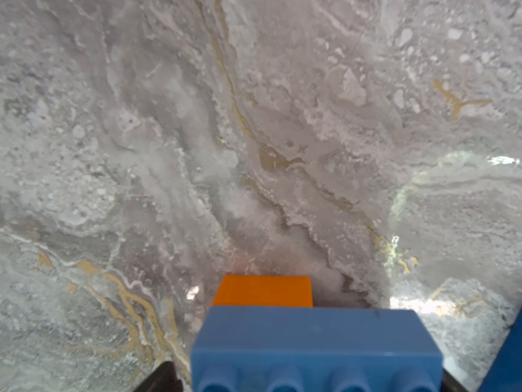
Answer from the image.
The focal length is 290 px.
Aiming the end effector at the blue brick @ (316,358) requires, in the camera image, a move up.
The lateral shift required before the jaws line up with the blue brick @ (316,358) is 0.4 cm to the right.
